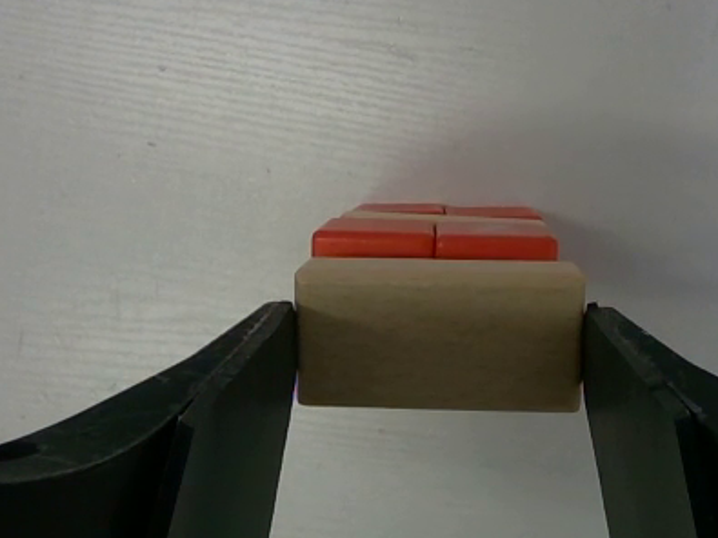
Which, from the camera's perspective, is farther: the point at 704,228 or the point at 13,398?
the point at 13,398

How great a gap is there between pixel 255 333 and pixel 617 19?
16.7 cm

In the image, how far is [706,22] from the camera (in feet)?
0.72

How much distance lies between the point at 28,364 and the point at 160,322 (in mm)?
50

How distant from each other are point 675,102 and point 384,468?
0.529 ft

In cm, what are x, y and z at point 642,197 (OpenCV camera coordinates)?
(9.6, -2.4, 23.2)

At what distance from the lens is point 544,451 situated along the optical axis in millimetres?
252

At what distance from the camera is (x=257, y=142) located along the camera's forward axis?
24.3cm

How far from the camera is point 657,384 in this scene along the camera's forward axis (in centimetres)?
9.4

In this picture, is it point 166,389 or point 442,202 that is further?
point 442,202

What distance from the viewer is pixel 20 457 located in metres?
0.08

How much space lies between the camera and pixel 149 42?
0.24 meters

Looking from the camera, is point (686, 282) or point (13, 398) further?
point (13, 398)

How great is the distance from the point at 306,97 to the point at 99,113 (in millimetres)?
70

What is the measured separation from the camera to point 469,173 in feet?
0.78

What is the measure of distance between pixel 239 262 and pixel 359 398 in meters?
0.11

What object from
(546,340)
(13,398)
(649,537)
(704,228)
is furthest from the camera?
(13,398)

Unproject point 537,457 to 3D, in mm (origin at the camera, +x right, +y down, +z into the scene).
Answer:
(63, 67, 253)

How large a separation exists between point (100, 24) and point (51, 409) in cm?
13.5

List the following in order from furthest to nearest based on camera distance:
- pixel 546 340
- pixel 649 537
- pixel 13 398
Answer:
1. pixel 13 398
2. pixel 546 340
3. pixel 649 537

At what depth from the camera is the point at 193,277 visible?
254 mm

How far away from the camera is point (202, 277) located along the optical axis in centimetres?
25.4

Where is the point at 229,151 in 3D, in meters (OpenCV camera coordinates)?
(-0.043, -0.040, 0.245)
